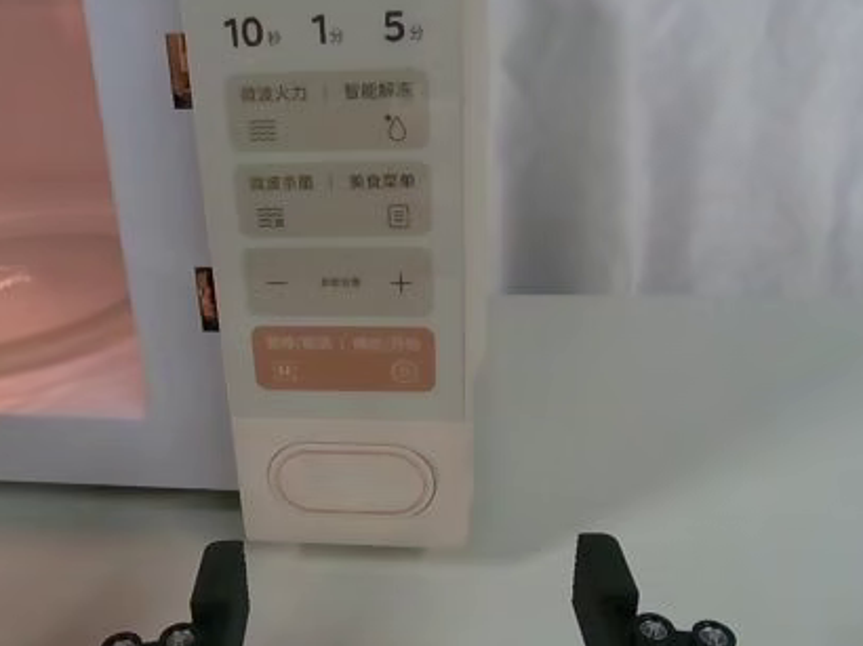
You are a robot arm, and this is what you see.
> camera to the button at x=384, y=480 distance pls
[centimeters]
about 28.4 centimeters
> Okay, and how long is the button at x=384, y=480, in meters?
about 0.057 meters
